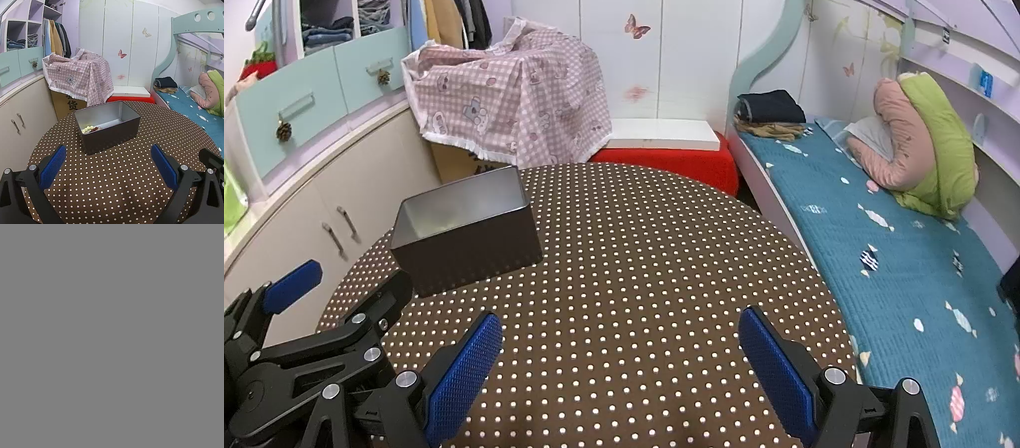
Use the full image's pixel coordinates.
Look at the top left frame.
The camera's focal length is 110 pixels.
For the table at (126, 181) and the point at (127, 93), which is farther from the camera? The point at (127, 93).
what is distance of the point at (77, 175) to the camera Approximately 17.9 centimetres.
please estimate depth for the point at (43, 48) Approximately 77.6 centimetres.
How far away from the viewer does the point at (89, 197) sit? Approximately 14.3 centimetres.
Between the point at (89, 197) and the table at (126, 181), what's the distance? Approximately 7.8 centimetres.
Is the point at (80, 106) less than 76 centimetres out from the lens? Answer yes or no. No.
